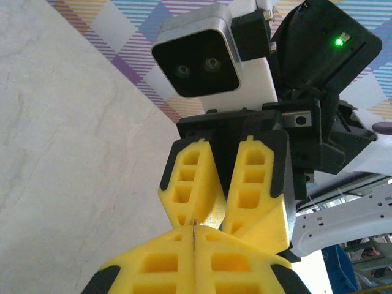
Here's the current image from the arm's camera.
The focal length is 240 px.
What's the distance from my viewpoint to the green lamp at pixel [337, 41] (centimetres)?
17.0cm

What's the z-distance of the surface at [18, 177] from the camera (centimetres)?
30.3cm

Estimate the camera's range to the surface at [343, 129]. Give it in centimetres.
23.0cm

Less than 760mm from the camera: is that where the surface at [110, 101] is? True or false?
true

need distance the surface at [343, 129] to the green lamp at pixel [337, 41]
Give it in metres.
0.093m

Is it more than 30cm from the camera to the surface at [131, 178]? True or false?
true

